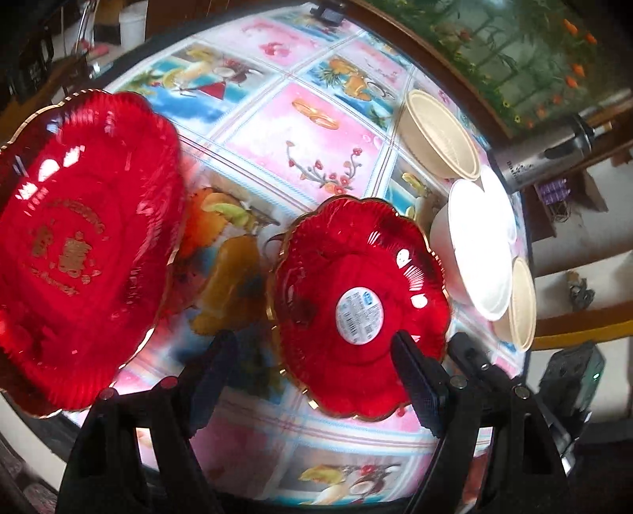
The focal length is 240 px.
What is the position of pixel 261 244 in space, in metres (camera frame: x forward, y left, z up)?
(0.159, 0.035, 0.015)

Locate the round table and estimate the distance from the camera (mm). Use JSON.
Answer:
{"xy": [300, 131], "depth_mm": 196}

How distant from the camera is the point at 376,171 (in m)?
0.22

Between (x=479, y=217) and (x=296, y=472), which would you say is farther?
(x=479, y=217)

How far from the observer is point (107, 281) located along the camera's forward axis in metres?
0.11

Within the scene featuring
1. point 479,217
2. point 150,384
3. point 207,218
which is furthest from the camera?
point 479,217

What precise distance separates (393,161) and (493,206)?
14.1 cm

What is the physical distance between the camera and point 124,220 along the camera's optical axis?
4.62 inches

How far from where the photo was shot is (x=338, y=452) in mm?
141

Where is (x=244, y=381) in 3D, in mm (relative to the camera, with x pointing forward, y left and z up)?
(133, 42, -69)

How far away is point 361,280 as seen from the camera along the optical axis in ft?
0.58

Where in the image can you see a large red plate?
[79, 245]

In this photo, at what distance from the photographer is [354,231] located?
17.2 cm

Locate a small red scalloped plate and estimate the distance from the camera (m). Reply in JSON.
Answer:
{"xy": [358, 306], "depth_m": 0.174}

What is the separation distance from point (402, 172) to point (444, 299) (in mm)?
147

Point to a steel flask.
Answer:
(545, 157)

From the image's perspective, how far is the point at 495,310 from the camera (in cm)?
19.8

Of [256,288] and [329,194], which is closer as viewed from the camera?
[256,288]

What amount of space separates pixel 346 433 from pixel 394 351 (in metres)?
0.10

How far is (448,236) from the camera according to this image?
18.0 cm

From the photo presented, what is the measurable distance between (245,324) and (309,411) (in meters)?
0.07
